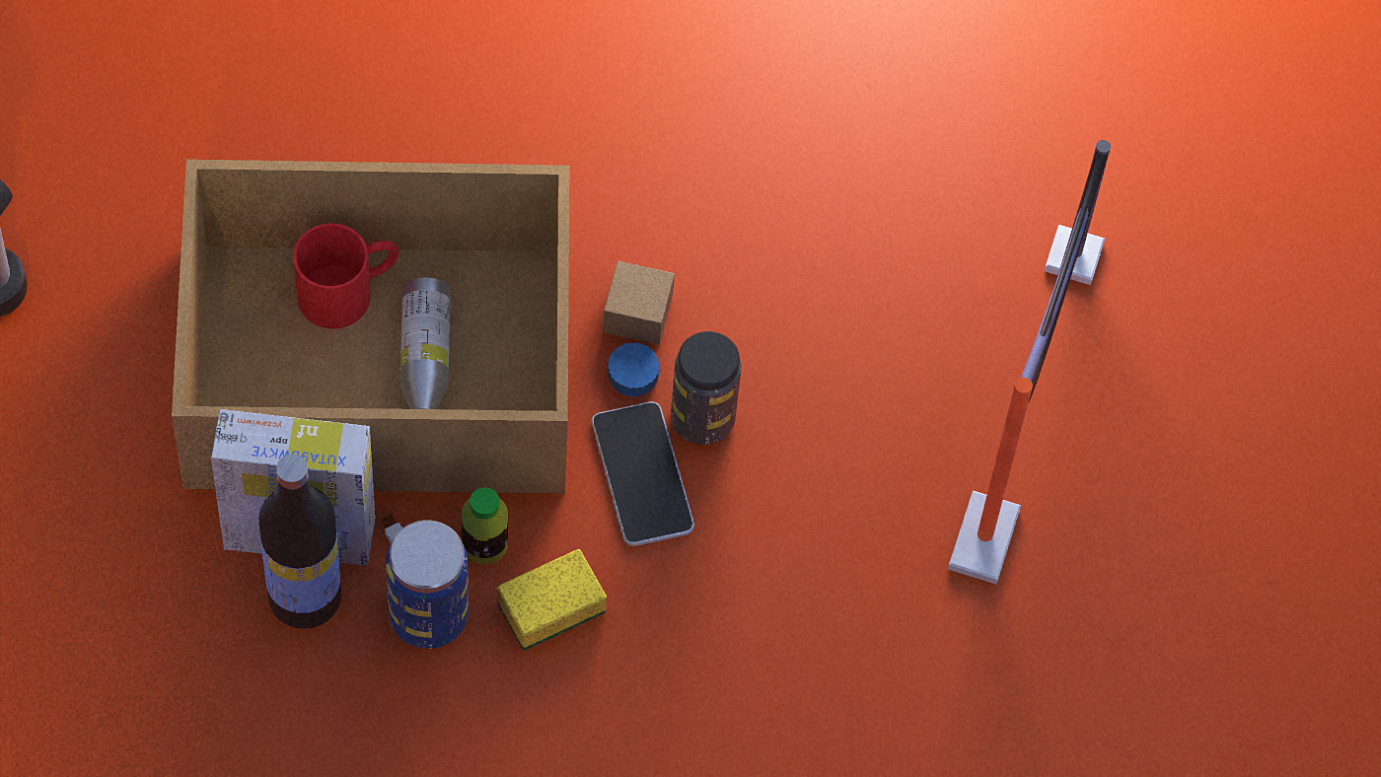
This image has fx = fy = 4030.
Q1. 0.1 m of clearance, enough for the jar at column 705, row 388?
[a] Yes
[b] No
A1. [a]

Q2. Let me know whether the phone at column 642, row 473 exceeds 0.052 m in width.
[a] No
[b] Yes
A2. [b]

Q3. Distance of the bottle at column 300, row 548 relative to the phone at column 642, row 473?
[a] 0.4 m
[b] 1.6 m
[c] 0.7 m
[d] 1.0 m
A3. [a]

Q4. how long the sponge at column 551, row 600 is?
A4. 0.1 m

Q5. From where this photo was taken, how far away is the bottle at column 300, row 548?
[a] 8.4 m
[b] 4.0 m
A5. [b]

